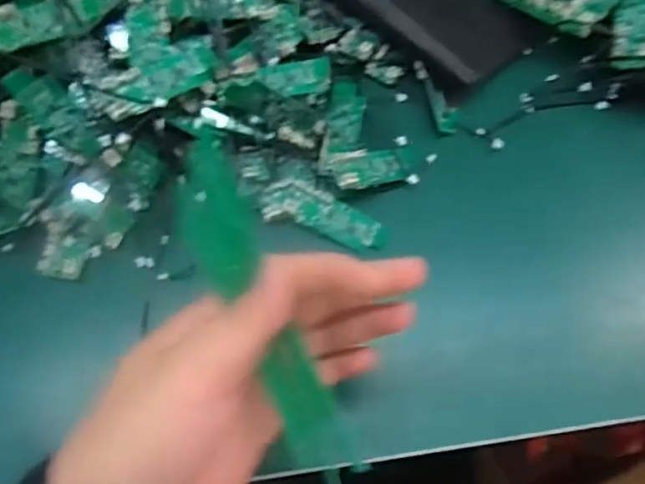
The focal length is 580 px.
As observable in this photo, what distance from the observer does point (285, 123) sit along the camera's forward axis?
36.6 centimetres

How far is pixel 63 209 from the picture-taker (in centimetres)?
33.8

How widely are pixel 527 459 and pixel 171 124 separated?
21.33 inches

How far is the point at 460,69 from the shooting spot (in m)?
0.393

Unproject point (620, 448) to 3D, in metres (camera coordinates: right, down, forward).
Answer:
(0.343, 0.238, 0.669)

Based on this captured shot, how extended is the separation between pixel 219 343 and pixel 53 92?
19.3 centimetres

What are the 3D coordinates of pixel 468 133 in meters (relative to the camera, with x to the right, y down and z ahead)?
(0.102, -0.076, 0.407)

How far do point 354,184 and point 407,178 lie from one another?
0.141 feet

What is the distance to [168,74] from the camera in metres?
0.338

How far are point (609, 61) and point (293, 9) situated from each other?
0.223 metres

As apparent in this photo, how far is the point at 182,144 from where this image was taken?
0.361 m

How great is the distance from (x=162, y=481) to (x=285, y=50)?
27.1cm

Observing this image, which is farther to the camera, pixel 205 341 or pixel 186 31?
pixel 186 31

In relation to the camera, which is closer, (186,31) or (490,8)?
(186,31)

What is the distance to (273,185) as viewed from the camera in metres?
0.366

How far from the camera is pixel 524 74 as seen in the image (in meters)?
0.429

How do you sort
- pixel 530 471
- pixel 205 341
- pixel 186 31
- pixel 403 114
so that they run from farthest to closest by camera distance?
pixel 530 471 > pixel 403 114 > pixel 186 31 > pixel 205 341

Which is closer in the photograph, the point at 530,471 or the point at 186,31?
the point at 186,31

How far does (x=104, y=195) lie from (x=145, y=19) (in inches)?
4.24

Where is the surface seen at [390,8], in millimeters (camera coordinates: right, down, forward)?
(47, -162, 403)

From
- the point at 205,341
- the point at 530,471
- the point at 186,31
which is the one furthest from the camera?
the point at 530,471

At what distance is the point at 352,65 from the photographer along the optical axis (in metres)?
0.419

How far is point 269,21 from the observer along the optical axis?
0.372 meters
